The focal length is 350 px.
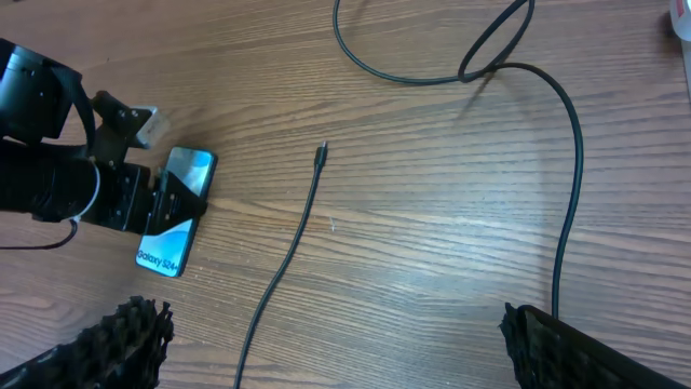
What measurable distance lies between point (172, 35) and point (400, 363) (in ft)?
1.761

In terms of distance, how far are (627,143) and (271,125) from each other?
34.7 cm

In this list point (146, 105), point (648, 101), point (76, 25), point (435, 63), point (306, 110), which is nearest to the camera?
point (648, 101)

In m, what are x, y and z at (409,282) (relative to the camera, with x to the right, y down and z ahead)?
(0.062, 0.083, 0.322)

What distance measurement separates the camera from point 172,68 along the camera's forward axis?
0.504m

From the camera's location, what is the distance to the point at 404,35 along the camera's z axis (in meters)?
0.382

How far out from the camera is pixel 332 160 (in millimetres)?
378

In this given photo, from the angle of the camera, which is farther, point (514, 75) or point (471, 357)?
point (514, 75)

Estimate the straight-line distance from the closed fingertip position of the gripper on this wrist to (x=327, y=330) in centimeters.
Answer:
26.4

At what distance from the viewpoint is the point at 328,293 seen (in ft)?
1.137

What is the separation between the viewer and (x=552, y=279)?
283 mm

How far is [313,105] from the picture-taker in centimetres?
40.2

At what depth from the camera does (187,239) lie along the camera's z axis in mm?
413

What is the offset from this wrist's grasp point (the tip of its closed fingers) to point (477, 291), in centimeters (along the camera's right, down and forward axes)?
(11.7, 5.0, 20.6)

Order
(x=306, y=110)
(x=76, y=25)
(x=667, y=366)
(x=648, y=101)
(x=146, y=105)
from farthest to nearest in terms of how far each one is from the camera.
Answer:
(x=76, y=25) → (x=146, y=105) → (x=306, y=110) → (x=648, y=101) → (x=667, y=366)

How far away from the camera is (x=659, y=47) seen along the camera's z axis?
29.3 cm

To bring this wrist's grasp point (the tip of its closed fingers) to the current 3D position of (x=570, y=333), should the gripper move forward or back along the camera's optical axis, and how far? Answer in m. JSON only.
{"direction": "back", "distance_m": 0.020}

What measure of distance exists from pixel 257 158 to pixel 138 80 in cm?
26.8

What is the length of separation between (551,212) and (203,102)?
0.423m

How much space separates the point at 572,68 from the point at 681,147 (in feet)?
0.342

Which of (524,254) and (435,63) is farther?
(435,63)

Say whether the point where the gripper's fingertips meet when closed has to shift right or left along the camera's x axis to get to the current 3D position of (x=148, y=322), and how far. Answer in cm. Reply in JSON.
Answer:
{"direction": "left", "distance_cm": 4.7}

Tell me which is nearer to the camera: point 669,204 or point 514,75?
point 669,204

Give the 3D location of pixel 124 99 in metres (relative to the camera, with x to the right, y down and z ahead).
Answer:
(-0.329, -0.140, 0.525)

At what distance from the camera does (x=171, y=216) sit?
37.2 cm

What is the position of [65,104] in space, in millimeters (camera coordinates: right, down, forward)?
(-223, -71, 279)

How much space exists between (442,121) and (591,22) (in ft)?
0.515
